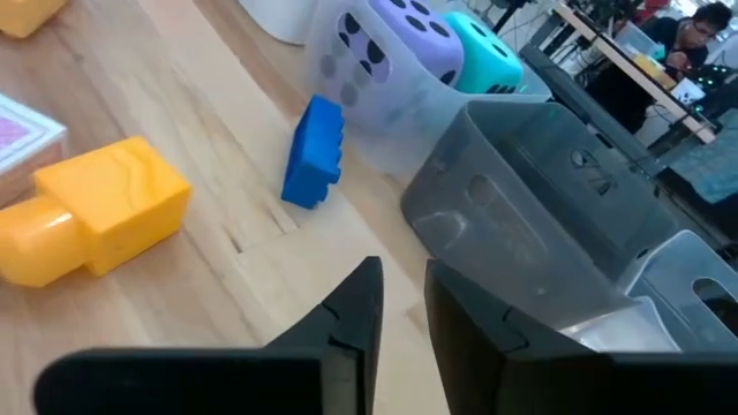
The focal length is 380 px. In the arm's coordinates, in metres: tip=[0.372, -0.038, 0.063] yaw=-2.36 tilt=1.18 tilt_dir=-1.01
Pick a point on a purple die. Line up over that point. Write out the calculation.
Purple die: at (419, 24)
Spot straight below the gripper: (304, 369)
Offset right in the image ~ 0.020 m
Offset up in the image ~ 0.201 m
Image right, in the arm's axes = (cos(yaw), sin(yaw)) = (cos(-2.36), sin(-2.36)) = (-0.710, -0.704)
Image up, in the arm's axes = (-sin(yaw), cos(yaw)) = (0.704, -0.710)
Move = offset right * image right + offset up * image up = 0.020 * (-0.710, -0.704) + 0.201 * (0.704, -0.710) = (0.127, -0.157) m
New position = tip + move = (0.372, -0.038) + (0.127, -0.157) = (0.499, -0.195) m
Distance to move = sqrt(0.127**2 + (-0.157)**2) = 0.202 m
Lined up before moving (within 0.02 m)? 0.202 >= 0.02, so no
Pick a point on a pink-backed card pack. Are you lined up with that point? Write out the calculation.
Pink-backed card pack: at (31, 134)
Spot straight below the gripper: (304, 369)
Offset right in the image ~ -0.127 m
Offset up in the image ~ 0.055 m
Image right, in the arm's axes = (cos(yaw), sin(yaw)) = (cos(-2.36), sin(-2.36)) = (-0.710, -0.704)
Image up, in the arm's axes = (-sin(yaw), cos(yaw)) = (0.704, -0.710)
Move = offset right * image right + offset up * image up = -0.127 * (-0.710, -0.704) + 0.055 * (0.704, -0.710) = (0.129, 0.050) m
New position = tip + move = (0.372, -0.038) + (0.129, 0.050) = (0.501, 0.012) m
Distance to move = sqrt(0.129**2 + 0.050**2) = 0.138 m
Lined up (within 0.02 m)? 0.138 >= 0.02, so no
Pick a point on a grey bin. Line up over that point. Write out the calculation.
Grey bin: at (482, 224)
Spot straight below the gripper: (304, 369)
Offset right in the image ~ 0.076 m
Offset up in the image ~ 0.078 m
Image right, in the arm's axes = (cos(yaw), sin(yaw)) = (cos(-2.36), sin(-2.36)) = (-0.710, -0.704)
Image up, in the arm's axes = (-sin(yaw), cos(yaw)) = (0.704, -0.710)
Move = offset right * image right + offset up * image up = 0.076 * (-0.710, -0.704) + 0.078 * (0.704, -0.710) = (0.001, -0.109) m
New position = tip + move = (0.372, -0.038) + (0.001, -0.109) = (0.373, -0.147) m
Distance to move = sqrt(0.001**2 + (-0.109)**2) = 0.109 m
Lined up before moving (within 0.02 m)? 0.109 >= 0.02, so no
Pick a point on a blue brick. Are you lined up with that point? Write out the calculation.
Blue brick: at (314, 172)
Spot straight below the gripper: (304, 369)
Offset right in the image ~ -0.018 m (measured in the arm's xy plane; from this camera angle, the point appears right of the landing spot)
Offset up in the image ~ 0.088 m
Image right, in the arm's axes = (cos(yaw), sin(yaw)) = (cos(-2.36), sin(-2.36)) = (-0.710, -0.704)
Image up, in the arm's axes = (-sin(yaw), cos(yaw)) = (0.704, -0.710)
Move = offset right * image right + offset up * image up = -0.018 * (-0.710, -0.704) + 0.088 * (0.704, -0.710) = (0.075, -0.050) m
New position = tip + move = (0.372, -0.038) + (0.075, -0.050) = (0.447, -0.088) m
Distance to move = sqrt(0.075**2 + (-0.050)**2) = 0.090 m
Lined up (within 0.02 m)? 0.090 >= 0.02, so no
